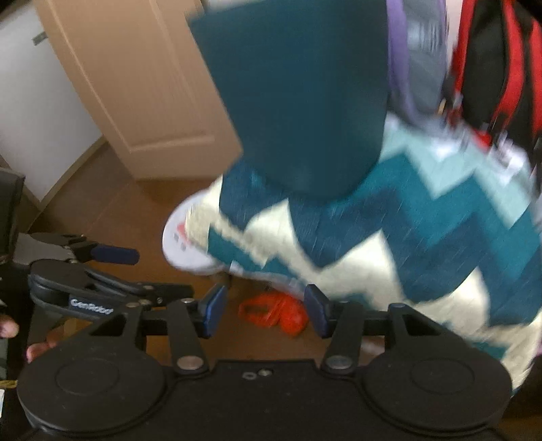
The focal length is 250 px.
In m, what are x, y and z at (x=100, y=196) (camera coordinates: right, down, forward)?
(-1.057, -0.218, 1.329)

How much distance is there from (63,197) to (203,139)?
1.52 m

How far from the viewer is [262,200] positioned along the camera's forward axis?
0.41 metres

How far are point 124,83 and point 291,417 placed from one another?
43.63 inches

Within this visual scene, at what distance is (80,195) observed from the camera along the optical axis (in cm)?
143.9

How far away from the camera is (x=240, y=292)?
29.95 inches

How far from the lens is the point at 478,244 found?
0.27 meters

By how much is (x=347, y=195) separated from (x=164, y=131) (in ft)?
2.88

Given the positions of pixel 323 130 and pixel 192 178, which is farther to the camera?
pixel 192 178

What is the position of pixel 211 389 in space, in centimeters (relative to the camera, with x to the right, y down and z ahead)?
(-1.2, 3.5, 4.7)

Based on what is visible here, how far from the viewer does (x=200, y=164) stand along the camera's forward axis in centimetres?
105.6

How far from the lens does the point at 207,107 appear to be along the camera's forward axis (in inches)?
31.37

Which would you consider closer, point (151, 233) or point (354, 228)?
point (354, 228)

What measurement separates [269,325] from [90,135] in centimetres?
231.5

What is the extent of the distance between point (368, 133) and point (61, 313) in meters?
0.37

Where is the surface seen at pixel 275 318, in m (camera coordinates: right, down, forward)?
(0.021, 0.240, 0.660)

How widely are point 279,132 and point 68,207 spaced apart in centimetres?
182.1

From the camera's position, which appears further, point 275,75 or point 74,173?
point 74,173

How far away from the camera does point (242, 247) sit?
1.603 feet

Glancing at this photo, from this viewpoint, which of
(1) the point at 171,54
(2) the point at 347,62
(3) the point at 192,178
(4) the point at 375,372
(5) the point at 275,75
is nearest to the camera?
(4) the point at 375,372

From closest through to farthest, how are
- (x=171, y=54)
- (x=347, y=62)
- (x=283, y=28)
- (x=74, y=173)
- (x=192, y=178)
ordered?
(x=283, y=28)
(x=347, y=62)
(x=171, y=54)
(x=192, y=178)
(x=74, y=173)

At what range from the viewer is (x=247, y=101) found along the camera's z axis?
281mm

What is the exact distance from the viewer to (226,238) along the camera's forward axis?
0.48 meters
